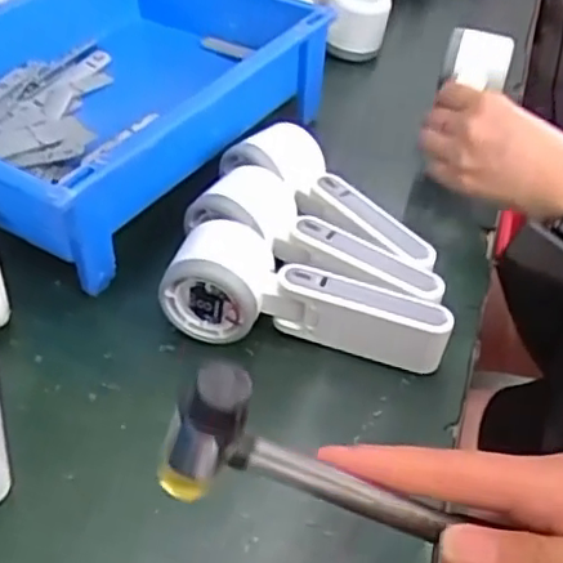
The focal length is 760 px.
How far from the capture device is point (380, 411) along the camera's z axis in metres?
0.430

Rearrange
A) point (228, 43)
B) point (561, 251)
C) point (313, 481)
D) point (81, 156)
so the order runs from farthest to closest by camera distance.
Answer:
point (228, 43), point (81, 156), point (561, 251), point (313, 481)

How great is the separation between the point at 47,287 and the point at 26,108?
15.9 cm

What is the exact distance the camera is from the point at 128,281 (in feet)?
1.665

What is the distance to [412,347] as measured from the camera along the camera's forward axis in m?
0.432

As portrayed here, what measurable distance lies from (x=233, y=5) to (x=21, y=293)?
0.317 m

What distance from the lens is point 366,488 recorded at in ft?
0.894

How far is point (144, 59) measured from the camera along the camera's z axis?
2.470 ft

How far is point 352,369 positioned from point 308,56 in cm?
28.4

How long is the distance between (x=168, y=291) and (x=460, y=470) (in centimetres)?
23.0

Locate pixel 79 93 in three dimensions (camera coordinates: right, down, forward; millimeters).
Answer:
(-156, -143, 611)

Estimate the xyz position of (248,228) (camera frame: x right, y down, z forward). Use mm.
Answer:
(-20, -30, 462)

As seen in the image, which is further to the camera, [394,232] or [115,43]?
[115,43]

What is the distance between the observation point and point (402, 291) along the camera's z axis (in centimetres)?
44.2

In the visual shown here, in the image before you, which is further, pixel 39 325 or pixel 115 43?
pixel 115 43

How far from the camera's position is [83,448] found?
0.406 meters

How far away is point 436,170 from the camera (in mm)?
547

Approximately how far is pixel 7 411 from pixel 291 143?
0.834ft

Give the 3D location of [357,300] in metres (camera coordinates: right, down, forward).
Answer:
(0.043, 0.012, 0.432)

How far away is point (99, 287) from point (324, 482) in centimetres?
26.5

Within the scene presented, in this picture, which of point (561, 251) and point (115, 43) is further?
point (115, 43)

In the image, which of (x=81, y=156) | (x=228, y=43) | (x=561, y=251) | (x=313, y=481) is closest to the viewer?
(x=313, y=481)

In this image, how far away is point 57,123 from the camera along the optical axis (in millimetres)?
565
